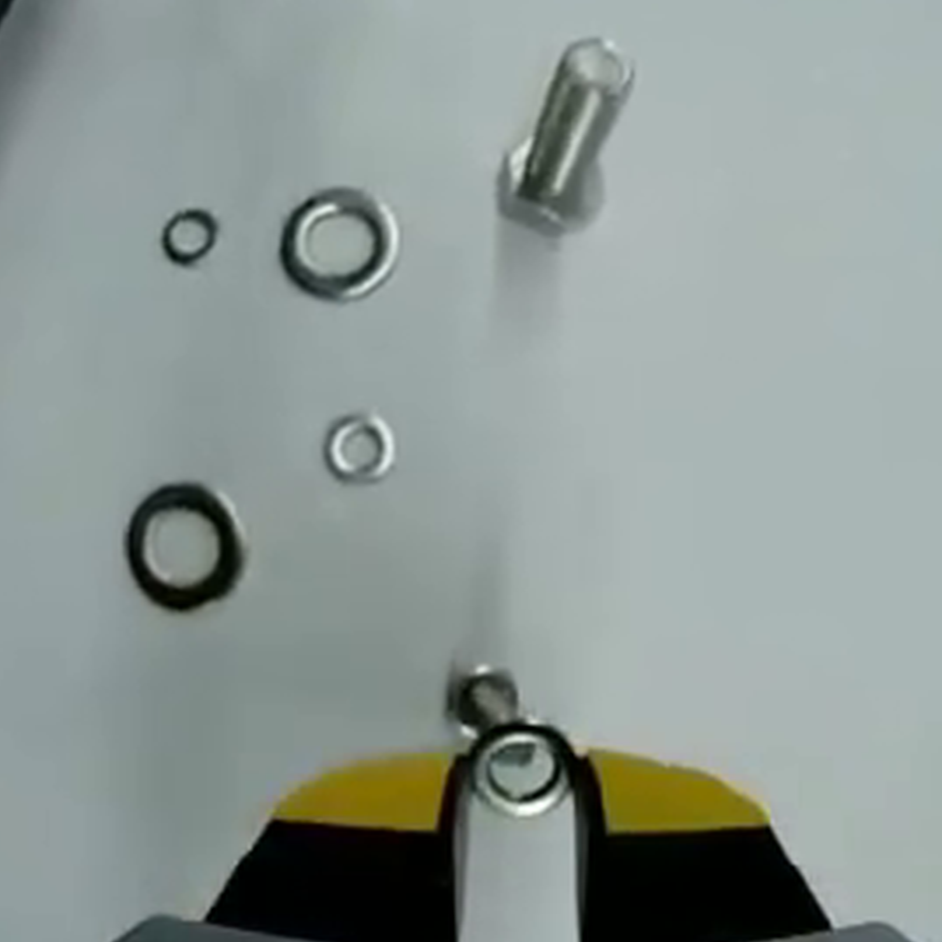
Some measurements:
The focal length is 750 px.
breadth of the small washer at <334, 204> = 3.5 cm
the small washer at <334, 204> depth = 21.4 cm
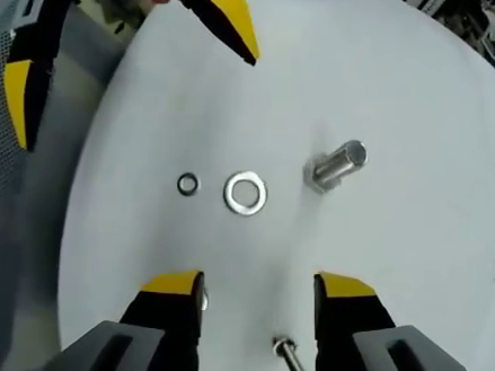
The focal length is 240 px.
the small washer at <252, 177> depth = 19.4 cm
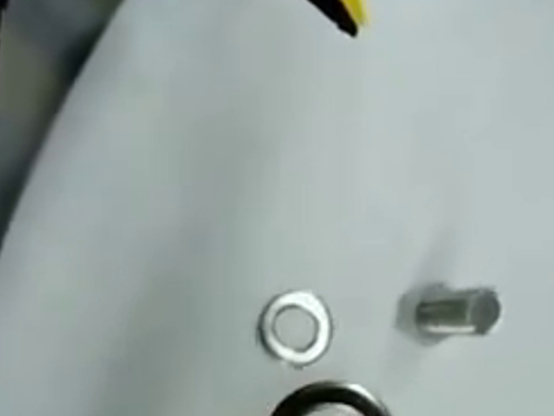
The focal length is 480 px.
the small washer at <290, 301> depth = 22.9 cm
